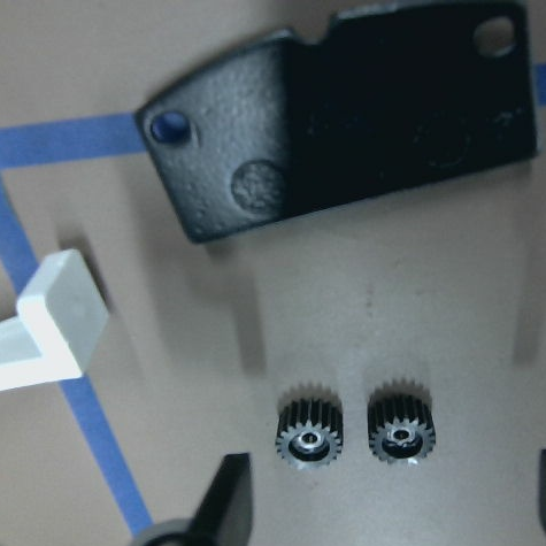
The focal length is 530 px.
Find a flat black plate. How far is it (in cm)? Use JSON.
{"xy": [348, 115], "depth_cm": 12.1}
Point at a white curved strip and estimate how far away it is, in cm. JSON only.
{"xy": [50, 333], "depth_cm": 12.8}
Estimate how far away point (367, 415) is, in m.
0.177
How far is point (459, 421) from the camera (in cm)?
17.9
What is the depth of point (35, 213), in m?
0.140
